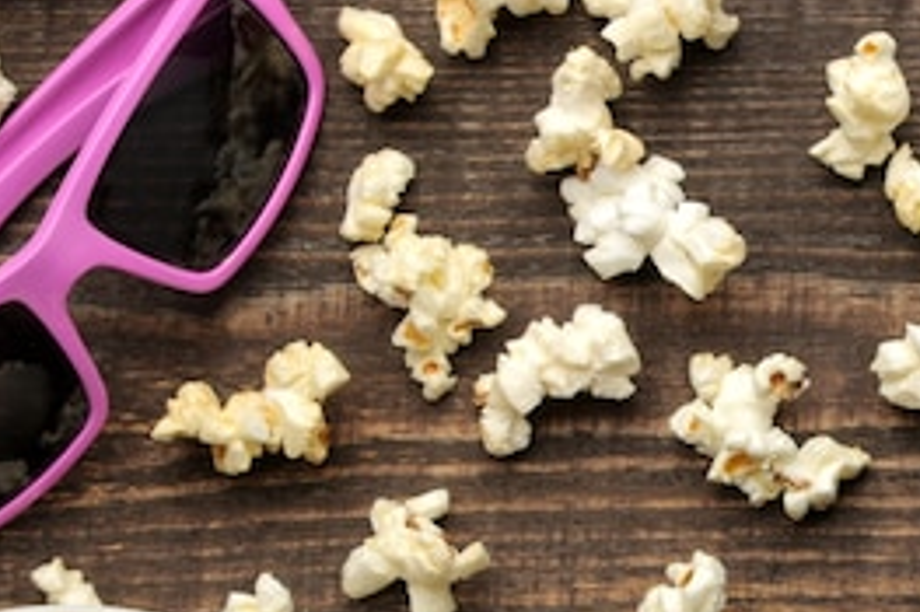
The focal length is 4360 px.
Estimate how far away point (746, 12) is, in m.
0.841
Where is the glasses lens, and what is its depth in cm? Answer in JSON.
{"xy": [204, 141], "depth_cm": 83.0}
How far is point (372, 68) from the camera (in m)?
0.830
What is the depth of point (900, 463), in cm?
83.6
